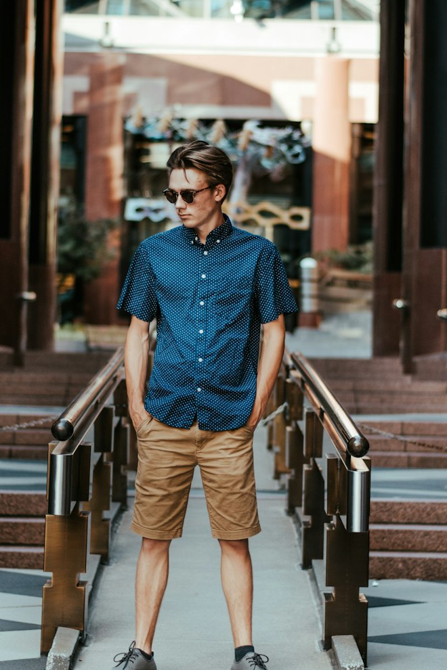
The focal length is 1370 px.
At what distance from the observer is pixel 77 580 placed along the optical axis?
543 cm

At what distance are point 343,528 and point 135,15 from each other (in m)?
41.0

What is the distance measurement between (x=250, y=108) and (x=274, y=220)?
12.4ft

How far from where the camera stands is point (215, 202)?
4.85 metres

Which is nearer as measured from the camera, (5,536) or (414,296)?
(5,536)

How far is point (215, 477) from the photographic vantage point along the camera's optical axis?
484 centimetres

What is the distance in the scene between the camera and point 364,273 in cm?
3952

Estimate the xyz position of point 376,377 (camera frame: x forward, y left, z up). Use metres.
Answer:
(18.17, -2.02, -0.56)

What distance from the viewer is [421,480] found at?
9620 millimetres

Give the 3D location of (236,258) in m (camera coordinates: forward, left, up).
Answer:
(4.86, -0.05, 0.27)

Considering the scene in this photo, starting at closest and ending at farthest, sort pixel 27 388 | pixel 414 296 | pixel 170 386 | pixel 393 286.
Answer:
pixel 170 386
pixel 27 388
pixel 414 296
pixel 393 286

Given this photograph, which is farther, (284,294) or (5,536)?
(5,536)

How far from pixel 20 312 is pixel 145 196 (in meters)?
24.4

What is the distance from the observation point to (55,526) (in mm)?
5435

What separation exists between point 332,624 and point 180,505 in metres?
0.90

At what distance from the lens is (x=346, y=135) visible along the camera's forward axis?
1695 inches

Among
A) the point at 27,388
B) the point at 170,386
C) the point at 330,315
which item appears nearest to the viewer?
the point at 170,386

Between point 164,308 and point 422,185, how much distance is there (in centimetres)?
1467

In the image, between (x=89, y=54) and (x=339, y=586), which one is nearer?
(x=339, y=586)

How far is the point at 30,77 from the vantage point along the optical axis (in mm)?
20076

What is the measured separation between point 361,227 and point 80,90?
12375 mm

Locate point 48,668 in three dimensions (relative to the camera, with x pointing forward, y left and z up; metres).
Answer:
(4.91, 0.63, -1.20)

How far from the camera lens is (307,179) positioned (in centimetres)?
4395
